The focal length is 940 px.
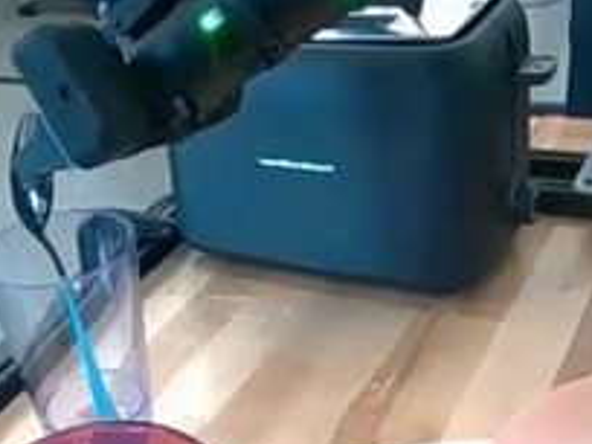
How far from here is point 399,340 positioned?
0.64m

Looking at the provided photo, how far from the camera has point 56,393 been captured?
511 millimetres

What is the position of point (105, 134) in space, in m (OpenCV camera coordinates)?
(-0.078, -0.035, 0.381)

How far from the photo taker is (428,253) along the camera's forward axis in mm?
652

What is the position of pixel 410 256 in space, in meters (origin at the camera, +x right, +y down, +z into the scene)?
(0.073, 0.025, 0.656)

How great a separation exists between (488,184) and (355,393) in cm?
16.6

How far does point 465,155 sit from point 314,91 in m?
0.10

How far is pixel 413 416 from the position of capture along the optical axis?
22.40 inches

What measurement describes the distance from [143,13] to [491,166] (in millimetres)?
295

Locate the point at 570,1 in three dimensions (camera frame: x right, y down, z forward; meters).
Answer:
(0.295, -0.240, 1.153)

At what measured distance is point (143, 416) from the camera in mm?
548

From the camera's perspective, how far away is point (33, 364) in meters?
0.50

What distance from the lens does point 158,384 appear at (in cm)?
61.3

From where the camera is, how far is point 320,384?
60.1 centimetres

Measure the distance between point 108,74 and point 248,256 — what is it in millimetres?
346

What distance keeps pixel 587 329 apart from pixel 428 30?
0.21 m

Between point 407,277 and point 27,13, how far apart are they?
483.3cm

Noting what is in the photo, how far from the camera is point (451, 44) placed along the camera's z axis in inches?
23.55
